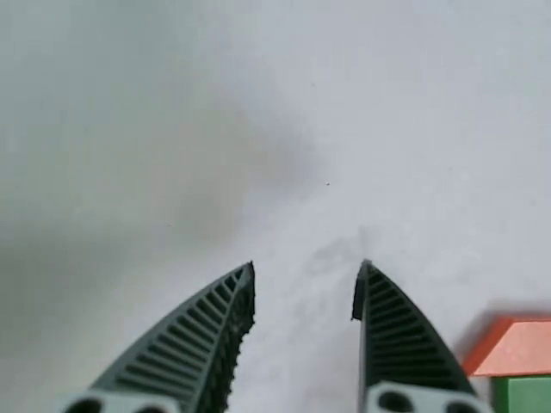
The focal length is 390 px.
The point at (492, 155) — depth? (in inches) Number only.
7.1
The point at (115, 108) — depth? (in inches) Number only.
5.9
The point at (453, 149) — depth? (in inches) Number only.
7.0
